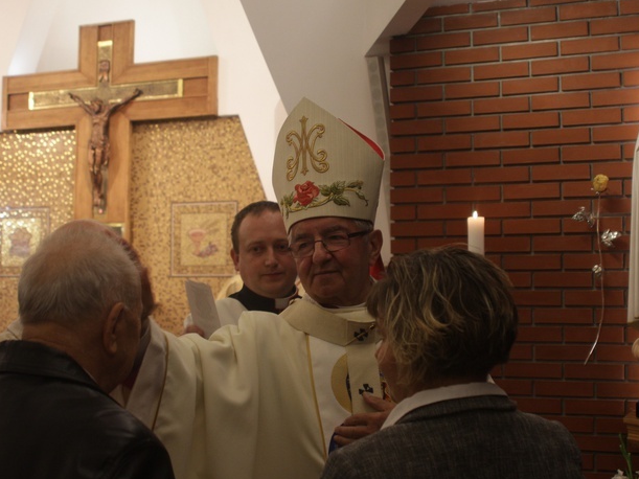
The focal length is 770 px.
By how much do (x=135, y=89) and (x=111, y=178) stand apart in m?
0.96

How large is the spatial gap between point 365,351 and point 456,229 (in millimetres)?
2401

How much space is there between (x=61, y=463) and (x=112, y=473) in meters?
0.07

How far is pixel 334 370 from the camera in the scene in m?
2.02

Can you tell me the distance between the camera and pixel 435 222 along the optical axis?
4367mm

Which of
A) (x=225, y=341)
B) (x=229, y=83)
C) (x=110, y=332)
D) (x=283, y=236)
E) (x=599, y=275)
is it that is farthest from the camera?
(x=229, y=83)

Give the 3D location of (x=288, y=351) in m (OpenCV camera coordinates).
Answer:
(-0.08, 0.30, 2.04)

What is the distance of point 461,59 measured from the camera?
4.36 metres

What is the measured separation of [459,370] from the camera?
1.19 m

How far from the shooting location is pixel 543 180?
4223 millimetres

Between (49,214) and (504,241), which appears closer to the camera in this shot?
(504,241)

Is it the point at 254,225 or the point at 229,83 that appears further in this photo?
the point at 229,83

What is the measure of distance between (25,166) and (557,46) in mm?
6263

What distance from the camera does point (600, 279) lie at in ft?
13.5

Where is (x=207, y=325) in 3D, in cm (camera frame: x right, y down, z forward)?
(-32, 24, 218)

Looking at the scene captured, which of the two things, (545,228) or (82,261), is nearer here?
(82,261)

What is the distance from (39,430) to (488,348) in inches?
26.7

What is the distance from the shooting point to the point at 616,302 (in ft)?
13.5

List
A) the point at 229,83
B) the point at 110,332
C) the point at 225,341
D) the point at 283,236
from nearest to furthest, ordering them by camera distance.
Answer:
the point at 110,332 < the point at 225,341 < the point at 283,236 < the point at 229,83

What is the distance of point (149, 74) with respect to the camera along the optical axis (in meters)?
8.09

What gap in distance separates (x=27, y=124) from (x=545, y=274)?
20.7 ft

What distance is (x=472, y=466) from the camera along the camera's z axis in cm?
110

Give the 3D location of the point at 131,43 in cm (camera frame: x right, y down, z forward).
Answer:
(-200, -209, 826)
